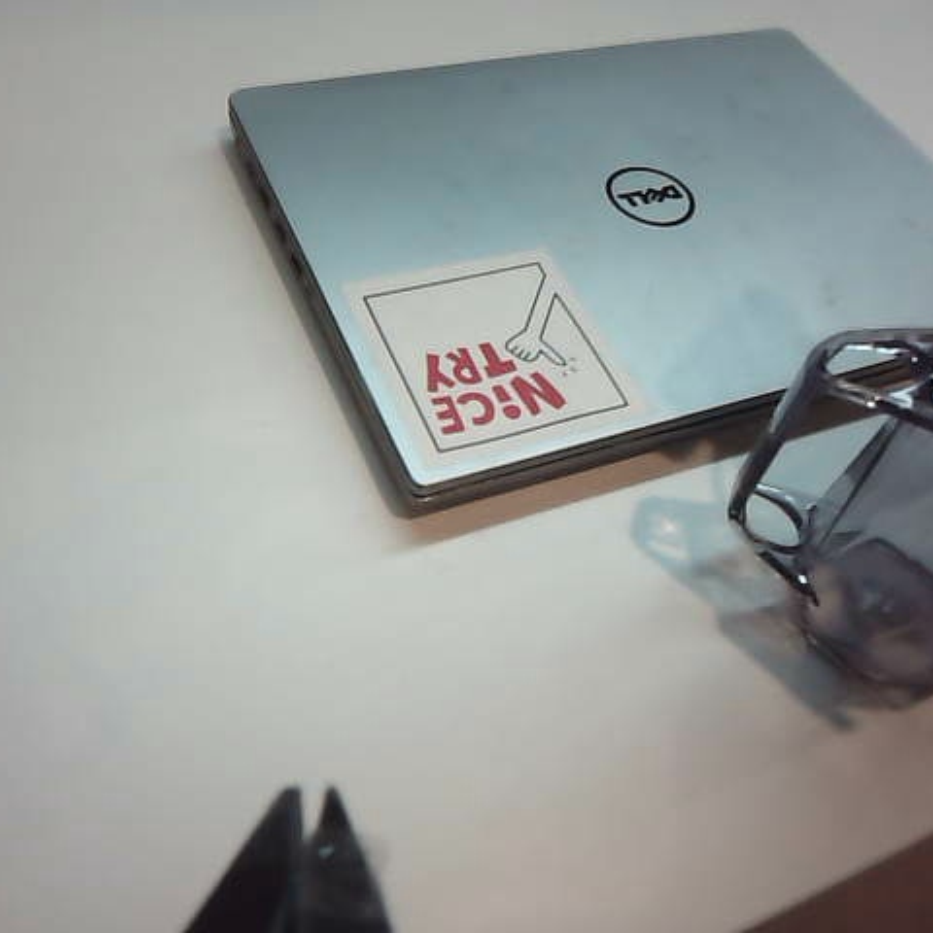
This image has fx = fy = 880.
the slim silver-grey laptop lateral offset relative to the gripper	right 0.077 metres
forward distance from the gripper tips along the gripper's pointing direction to the round logo	0.342 metres
the round logo L/R of the gripper	right
end effector to the slim silver-grey laptop axial	0.295 metres
